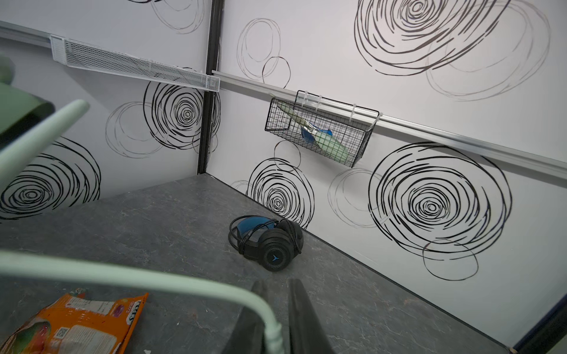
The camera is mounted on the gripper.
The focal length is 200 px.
Q: Based on this wrist cam shot, is the orange snack bag seen at <77, 325> left of where the TCP is now?
A: yep
Q: Sideways, where's the black headphones seen at <278, 246> compared to the fingertips?
A: 0.8 centimeters right
Q: how far in front of the tool tip is the black headphones seen at <278, 246>, along the approach
A: 30.5 centimeters
Q: From the tips of the fingers, how far forward along the approach axis is the orange snack bag seen at <77, 325>?
A: 10.6 centimeters
Q: Quick one: in the hand's frame, is the orange snack bag seen at <77, 325> up or down from the tool line, and how far?
A: 22.5 centimeters down
